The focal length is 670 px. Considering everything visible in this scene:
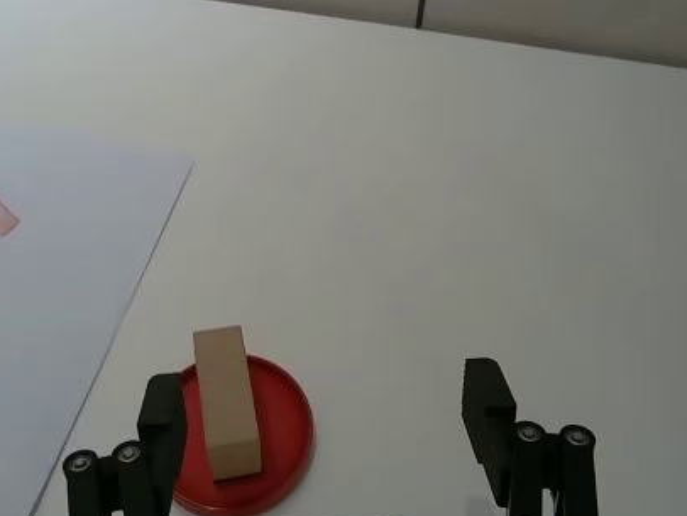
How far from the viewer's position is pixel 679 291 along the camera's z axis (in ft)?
1.043

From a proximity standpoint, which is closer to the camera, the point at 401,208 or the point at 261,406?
the point at 261,406

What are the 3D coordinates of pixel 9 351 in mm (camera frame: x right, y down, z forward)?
(-144, 40, 281)

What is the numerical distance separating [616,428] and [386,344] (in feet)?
0.323

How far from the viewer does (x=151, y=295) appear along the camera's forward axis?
11.84 inches

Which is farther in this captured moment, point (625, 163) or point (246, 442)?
point (625, 163)

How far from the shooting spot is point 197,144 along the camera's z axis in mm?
351

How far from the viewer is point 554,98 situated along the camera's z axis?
0.381 m

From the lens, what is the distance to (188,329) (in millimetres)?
293

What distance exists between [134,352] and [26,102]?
6.88 inches

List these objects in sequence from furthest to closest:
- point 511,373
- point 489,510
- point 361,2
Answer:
1. point 361,2
2. point 511,373
3. point 489,510

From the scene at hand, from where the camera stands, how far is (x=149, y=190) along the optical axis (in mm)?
332

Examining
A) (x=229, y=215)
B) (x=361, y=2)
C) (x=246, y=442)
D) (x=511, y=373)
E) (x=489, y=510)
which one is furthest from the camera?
(x=361, y=2)

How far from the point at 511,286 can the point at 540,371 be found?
42 millimetres

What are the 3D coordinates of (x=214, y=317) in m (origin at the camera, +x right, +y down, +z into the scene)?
(-0.058, 0.026, 0.297)

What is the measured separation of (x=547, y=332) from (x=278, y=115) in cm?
18.0

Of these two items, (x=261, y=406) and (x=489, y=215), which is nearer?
(x=261, y=406)

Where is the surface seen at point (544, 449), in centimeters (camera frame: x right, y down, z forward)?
(4.5, 4.3, 15.4)

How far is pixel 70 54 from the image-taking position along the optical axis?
0.387 m

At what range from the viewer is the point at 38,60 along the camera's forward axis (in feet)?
1.254

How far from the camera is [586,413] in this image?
28.3 cm

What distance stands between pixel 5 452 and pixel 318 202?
176mm

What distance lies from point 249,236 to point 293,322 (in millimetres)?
51
